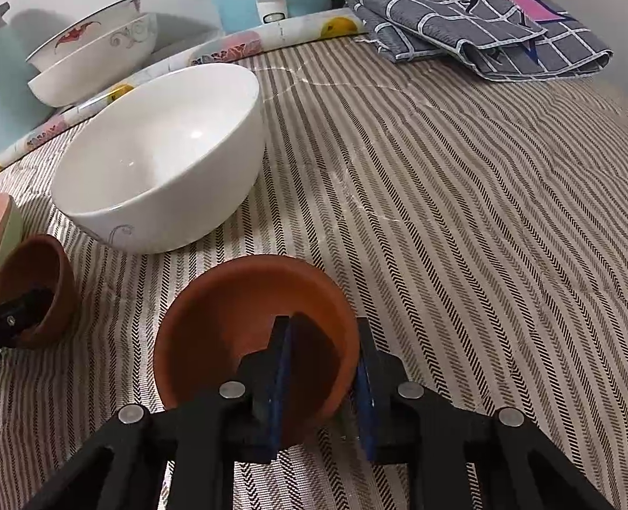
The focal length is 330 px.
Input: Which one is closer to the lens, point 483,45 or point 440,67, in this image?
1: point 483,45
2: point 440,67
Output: 1
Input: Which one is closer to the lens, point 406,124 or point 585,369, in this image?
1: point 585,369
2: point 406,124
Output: 1
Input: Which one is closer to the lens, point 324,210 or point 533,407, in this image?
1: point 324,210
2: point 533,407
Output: 2
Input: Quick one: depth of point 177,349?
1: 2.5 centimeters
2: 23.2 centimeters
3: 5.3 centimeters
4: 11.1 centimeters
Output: 4
